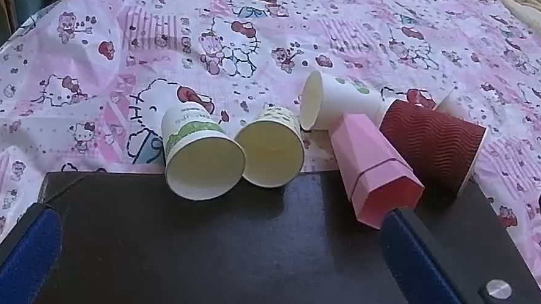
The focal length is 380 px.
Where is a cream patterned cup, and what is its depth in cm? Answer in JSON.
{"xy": [272, 145], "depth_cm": 34.6}
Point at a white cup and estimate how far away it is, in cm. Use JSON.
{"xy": [332, 100], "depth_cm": 39.3}
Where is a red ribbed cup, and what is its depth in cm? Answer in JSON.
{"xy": [434, 145], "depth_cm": 35.1}
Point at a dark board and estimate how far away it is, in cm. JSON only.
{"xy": [217, 289], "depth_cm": 26.9}
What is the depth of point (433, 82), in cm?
52.6
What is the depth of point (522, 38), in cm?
69.7
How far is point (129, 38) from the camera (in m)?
0.546
